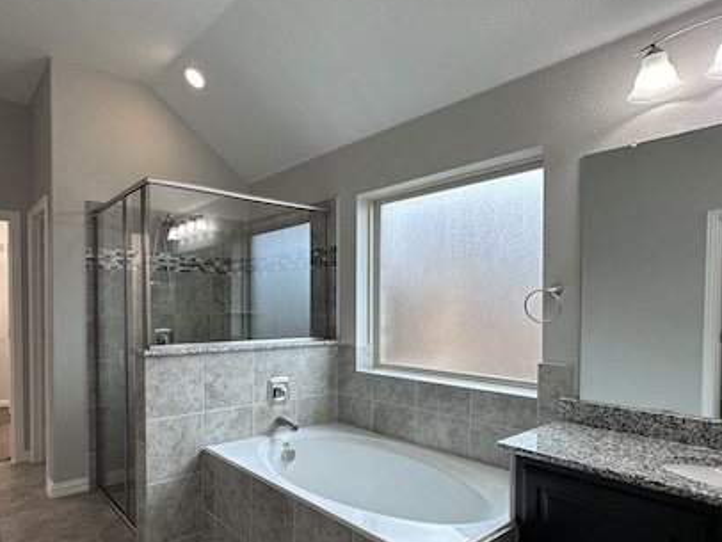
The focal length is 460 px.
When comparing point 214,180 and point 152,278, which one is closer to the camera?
point 152,278

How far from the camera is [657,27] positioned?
6.66 ft

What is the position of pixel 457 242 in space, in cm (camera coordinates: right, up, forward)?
(51, 14, 276)

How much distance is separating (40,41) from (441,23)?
7.69ft

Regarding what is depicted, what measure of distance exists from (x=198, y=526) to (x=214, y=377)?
31.3 inches

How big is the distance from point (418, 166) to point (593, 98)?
2.74ft

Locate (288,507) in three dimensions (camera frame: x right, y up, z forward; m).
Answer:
(-0.30, -0.97, 1.79)

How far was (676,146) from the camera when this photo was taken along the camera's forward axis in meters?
1.97

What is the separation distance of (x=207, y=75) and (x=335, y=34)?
1.04 m

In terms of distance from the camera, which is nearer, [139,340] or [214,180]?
[139,340]

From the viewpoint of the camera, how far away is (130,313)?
2.56 m

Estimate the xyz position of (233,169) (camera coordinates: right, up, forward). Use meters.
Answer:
(-1.05, 0.80, 3.71)

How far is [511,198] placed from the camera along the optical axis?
2.56m

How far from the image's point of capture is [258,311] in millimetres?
3031

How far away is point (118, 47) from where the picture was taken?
2.81 metres

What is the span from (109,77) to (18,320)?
1.96m

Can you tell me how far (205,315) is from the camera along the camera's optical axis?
9.06 feet

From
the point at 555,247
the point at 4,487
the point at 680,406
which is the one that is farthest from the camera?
the point at 4,487

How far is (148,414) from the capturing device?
2.11m

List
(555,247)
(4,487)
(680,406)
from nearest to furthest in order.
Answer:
(680,406)
(555,247)
(4,487)

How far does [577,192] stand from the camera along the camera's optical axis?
218cm

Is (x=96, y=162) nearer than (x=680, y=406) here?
No

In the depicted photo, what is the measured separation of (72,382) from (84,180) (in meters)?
1.36
